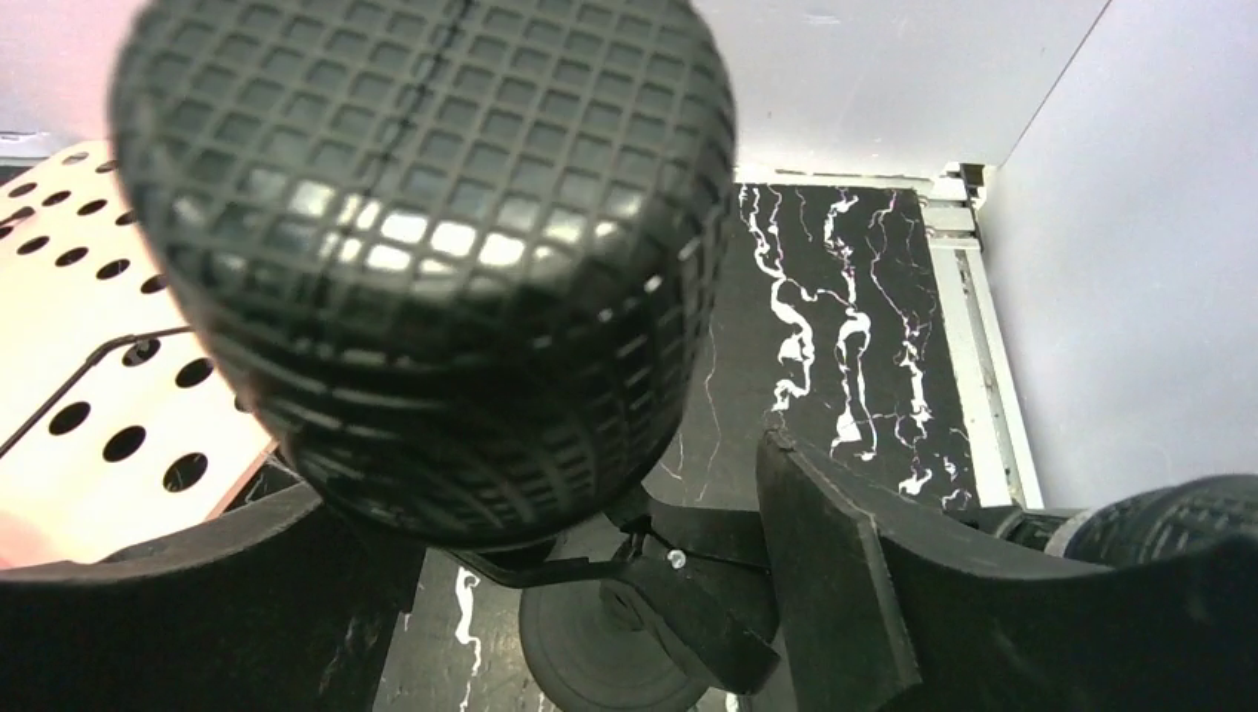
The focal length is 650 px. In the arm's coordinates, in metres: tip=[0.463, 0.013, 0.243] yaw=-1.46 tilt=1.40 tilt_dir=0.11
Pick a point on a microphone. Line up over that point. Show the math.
Microphone: at (426, 174)
Spot straight below the gripper: (596, 438)
Gap right in the picture: about -0.008 m
Gap up in the picture: about -0.019 m, after correcting for the viewing angle (in raw pixels, the point is above the landing spot)
Picture right, in the arm's axes = (cos(yaw), sin(yaw)) = (cos(-1.46), sin(-1.46)) = (0.111, -0.994)
Picture up, in the arm's axes = (-sin(yaw), cos(yaw)) = (0.994, 0.111)
Move = gap right * picture right + gap up * picture up = -0.008 * (0.111, -0.994) + (-0.019) * (0.994, 0.111) = (-0.020, 0.006) m
Goal = tip + move = (0.463, 0.013) + (-0.020, 0.006) = (0.443, 0.019) m
Length of the move = sqrt((-0.020)^2 + 0.006^2) = 0.021 m
Lined up to begin with (within 0.02 m)? 0.021 >= 0.02, so no
